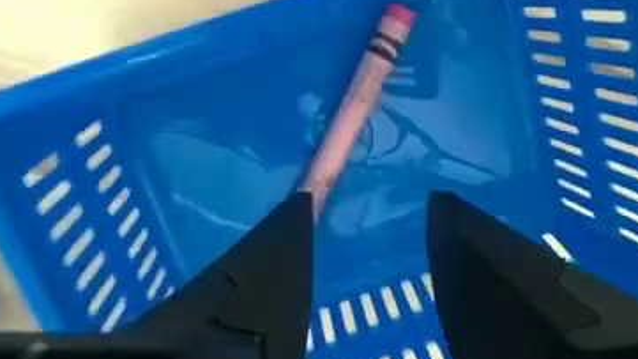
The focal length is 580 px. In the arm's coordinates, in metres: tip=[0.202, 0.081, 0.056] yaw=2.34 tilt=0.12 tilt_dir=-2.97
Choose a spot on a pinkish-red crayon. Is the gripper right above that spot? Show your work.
Pinkish-red crayon: at (352, 114)
Going straight down, the gripper lands at: (348, 123)
Offset right in the image: about 0.001 m
Offset up in the image: about 0.003 m
Image right, in the arm's axes = (cos(yaw), sin(yaw)) = (cos(2.34), sin(2.34)) = (-0.696, 0.718)
Image up, in the arm's axes = (-sin(yaw), cos(yaw)) = (-0.718, -0.696)
Move = offset right * image right + offset up * image up = 0.001 * (-0.696, 0.718) + 0.003 * (-0.718, -0.696) = (-0.003, -0.001) m
New position = tip + move = (0.202, 0.081) + (-0.003, -0.001) = (0.199, 0.080) m
Distance to move = sqrt((-0.003)^2 + (-0.001)^2) = 0.003 m
Lined up (within 0.02 m)? 0.003 < 0.02, so yes
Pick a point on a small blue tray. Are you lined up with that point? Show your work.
Small blue tray: at (608, 128)
Going straight down, the gripper lands at: (348, 123)
Offset right in the image: about 0.064 m
Offset up in the image: about 0.005 m
Image right, in the arm's axes = (cos(yaw), sin(yaw)) = (cos(2.34), sin(2.34)) = (-0.696, 0.718)
Image up, in the arm's axes = (-sin(yaw), cos(yaw)) = (-0.718, -0.696)
Move = offset right * image right + offset up * image up = 0.064 * (-0.696, 0.718) + 0.005 * (-0.718, -0.696) = (-0.048, 0.042) m
New position = tip + move = (0.202, 0.081) + (-0.048, 0.042) = (0.154, 0.123) m
Distance to move = sqrt((-0.048)^2 + 0.042^2) = 0.064 m
Lined up (within 0.02 m)? 0.064 >= 0.02, so no
